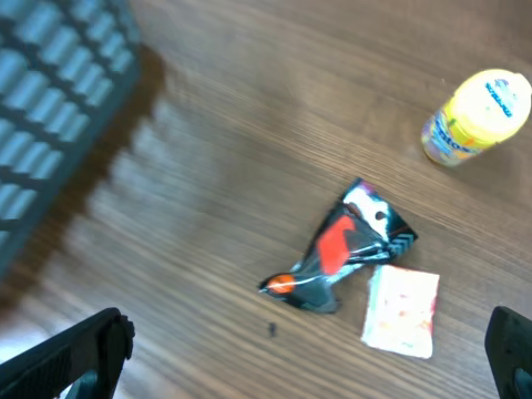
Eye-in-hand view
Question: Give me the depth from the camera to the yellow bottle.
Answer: 28.4cm

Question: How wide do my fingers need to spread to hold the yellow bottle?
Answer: 5.5cm

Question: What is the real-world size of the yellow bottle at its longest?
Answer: 10.2cm

